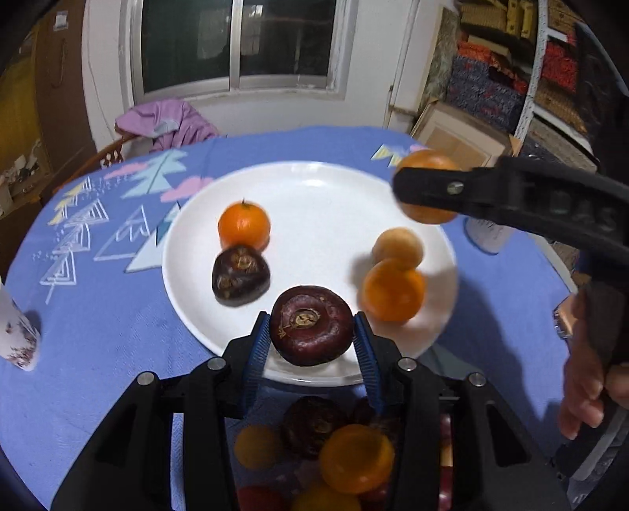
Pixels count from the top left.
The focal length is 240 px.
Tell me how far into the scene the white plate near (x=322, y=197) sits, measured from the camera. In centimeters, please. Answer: 27.8 cm
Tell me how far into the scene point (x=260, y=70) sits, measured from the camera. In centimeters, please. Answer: 97.6 cm
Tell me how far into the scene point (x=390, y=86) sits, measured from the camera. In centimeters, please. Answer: 109.0 cm
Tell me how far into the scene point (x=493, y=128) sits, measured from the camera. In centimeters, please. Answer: 78.4 cm
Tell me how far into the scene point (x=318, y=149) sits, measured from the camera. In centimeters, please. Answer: 39.3 cm
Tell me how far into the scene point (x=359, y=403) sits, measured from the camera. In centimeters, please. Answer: 12.6 cm
